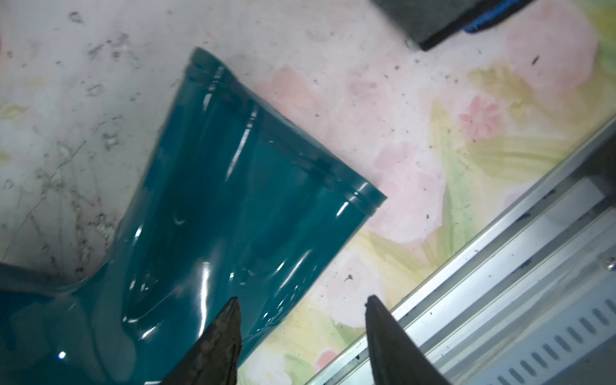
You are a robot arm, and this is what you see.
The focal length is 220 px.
So how far away from us is the spot at 532,93 in this picture, in inches? Answer: 6.1
How far is it from the spot at 530,125 over to the spot at 534,212, in inches? Answer: 2.4
Give the depth of the spot at 211,369 relative to the camera. Report lengths in inches. Answer: 2.6
What is the distance between the camera and the spot at 534,212, in inches? Answer: 6.6
the spot at 76,225 further from lens than the spot at 530,125
(yes/no) Answer: Yes.
How much distance separates the camera from the spot at 85,51, in inches? Answer: 6.7
